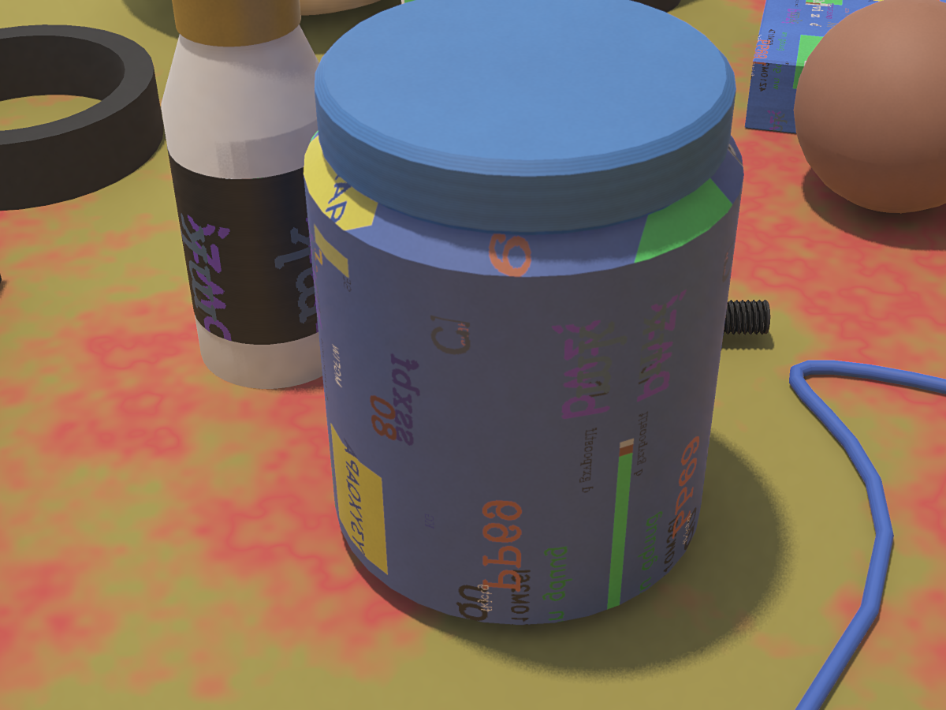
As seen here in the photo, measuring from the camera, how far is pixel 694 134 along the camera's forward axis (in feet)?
0.775

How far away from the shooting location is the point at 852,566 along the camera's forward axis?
1.014ft

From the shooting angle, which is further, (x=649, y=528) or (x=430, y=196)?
(x=649, y=528)

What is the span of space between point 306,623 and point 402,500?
0.137 feet

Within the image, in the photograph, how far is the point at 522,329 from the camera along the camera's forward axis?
0.241m

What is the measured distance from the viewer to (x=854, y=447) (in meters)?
0.337

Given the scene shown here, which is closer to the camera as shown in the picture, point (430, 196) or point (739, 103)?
point (430, 196)

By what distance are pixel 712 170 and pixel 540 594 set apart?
9.7cm

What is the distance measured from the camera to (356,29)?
0.270m

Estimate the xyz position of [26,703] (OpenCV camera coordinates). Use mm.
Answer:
(-93, 73, 279)

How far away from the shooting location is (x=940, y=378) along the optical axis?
0.359 meters

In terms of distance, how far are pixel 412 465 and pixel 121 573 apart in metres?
0.085

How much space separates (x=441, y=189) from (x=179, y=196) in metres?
0.129

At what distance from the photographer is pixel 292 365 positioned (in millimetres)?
360

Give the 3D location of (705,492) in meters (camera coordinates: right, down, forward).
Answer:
(0.057, 0.034, 0.329)

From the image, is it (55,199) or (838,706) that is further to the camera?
(55,199)

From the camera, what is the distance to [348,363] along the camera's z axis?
0.877 ft
